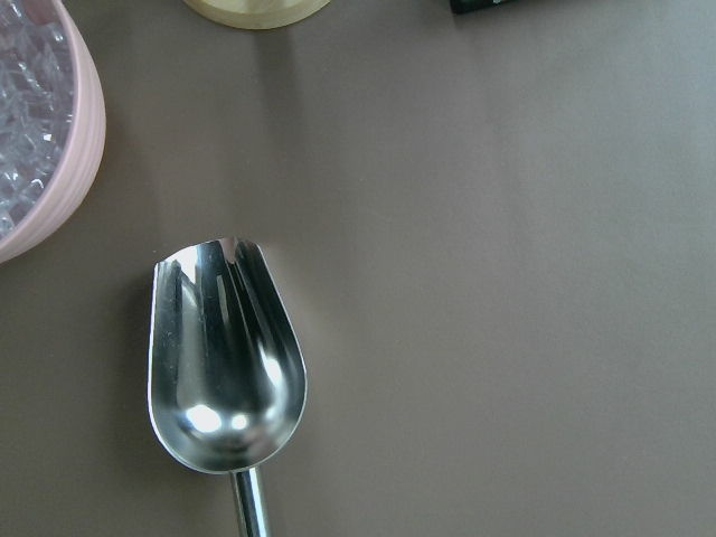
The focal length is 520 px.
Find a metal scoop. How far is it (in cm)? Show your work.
Pixel: (227, 369)
Opposite edges: (149, 384), (305, 389)
Size in the image = sqrt((305 - 149)^2 + (389 - 384)^2) = 156 px
True size: about 9.8 cm
Distance = focal length * true size / size in the image = 520 * 9.8 / 156 = 32.7 cm
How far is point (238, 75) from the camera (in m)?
0.36
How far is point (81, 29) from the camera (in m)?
0.36
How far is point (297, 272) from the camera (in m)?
0.36
